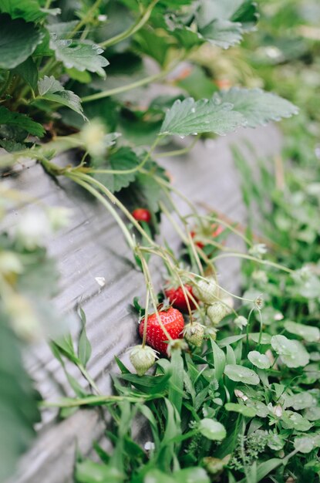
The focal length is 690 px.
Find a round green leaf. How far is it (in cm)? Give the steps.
Location: (290, 351)
Edge pixels: (271, 338), (307, 363)
Size in the image = √((307 − 271)² + (363 − 338)²) = 44 px
Actual size ≈ 3.2 cm
Depth = focal length × actual size ÷ size in the image = 690 × 3.2 ÷ 44 = 50.2 cm
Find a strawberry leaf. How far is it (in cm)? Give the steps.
Location: (201, 117)
Edge pixels: (164, 119), (243, 116)
Size in the image = √((243 − 164)² + (119 − 116)²) = 79 px
Actual size ≈ 5.7 cm
Depth = focal length × actual size ÷ size in the image = 690 × 5.7 ÷ 79 = 49.8 cm
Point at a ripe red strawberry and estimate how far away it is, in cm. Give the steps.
Location: (157, 331)
Edge pixels: (146, 342), (180, 312)
Size in the image = √((180 − 146)² + (342 − 312)²) = 45 px
Actual size ≈ 3.1 cm
Depth = focal length × actual size ÷ size in the image = 690 × 3.1 ÷ 45 = 47.5 cm
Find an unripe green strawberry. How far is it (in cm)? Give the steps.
Location: (142, 359)
Edge pixels: (139, 375), (144, 346)
Size in the image = √((144 − 139)² + (375 − 346)²) = 29 px
Actual size ≈ 1.9 cm
Depth = focal length × actual size ÷ size in the image = 690 × 1.9 ÷ 29 = 45.2 cm
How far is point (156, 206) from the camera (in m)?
0.56
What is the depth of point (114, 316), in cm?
48.0
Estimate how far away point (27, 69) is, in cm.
46.3
